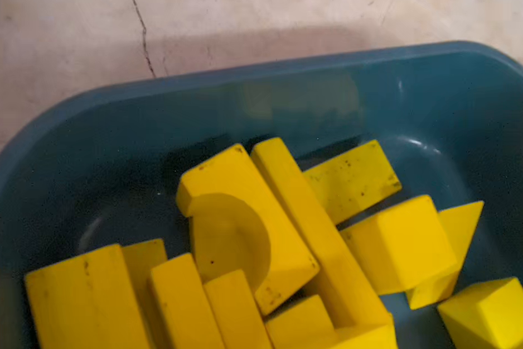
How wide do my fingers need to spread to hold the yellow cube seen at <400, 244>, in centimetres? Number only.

3.5

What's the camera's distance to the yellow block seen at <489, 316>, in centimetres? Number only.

17.9

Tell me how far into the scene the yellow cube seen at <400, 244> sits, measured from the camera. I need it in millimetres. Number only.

143

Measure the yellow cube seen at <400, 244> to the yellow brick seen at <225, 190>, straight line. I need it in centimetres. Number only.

6.9

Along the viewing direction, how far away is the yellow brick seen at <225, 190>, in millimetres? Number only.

145

